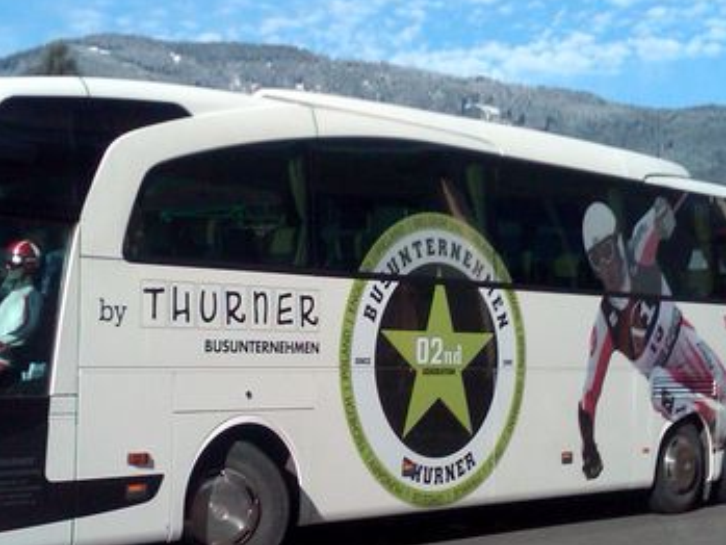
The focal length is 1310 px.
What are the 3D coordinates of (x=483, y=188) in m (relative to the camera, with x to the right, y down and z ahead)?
(1.10, -0.77, 12.16)

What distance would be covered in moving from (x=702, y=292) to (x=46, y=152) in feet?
29.6

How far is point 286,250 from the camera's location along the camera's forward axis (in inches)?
399

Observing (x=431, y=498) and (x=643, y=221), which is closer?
(x=431, y=498)

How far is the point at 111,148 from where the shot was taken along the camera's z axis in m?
8.81

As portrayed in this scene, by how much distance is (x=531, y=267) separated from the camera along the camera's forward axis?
12.6m

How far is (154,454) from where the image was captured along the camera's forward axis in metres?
8.98

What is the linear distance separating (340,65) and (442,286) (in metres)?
67.0

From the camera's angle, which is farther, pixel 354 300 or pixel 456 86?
pixel 456 86

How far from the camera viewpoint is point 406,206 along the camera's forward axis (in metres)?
11.3

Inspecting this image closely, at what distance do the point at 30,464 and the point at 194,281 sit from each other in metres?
1.88

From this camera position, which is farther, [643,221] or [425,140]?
[643,221]

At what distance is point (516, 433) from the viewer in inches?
485

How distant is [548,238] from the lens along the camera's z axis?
12838mm

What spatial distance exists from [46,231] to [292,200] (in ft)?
7.86

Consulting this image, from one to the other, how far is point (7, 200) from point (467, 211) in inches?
193

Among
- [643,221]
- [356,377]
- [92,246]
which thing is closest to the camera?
[92,246]

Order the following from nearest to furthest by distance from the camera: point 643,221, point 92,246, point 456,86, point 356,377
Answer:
point 92,246, point 356,377, point 643,221, point 456,86

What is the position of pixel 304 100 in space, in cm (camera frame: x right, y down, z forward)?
(-48, -142, 1092)

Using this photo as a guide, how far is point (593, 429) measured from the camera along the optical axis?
43.7 feet

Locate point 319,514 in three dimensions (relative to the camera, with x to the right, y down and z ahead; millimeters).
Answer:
(-344, 1916, 10300)

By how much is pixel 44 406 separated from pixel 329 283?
291cm

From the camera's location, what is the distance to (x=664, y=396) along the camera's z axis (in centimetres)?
1443
